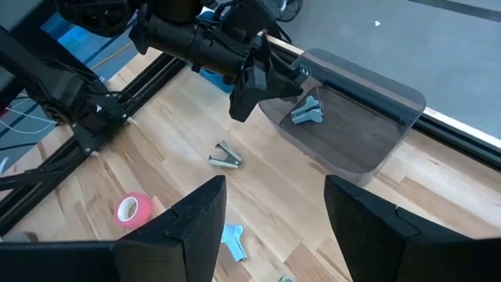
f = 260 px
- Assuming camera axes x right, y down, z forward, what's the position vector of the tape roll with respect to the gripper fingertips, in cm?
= (-23.3, 10.5, 35.4)
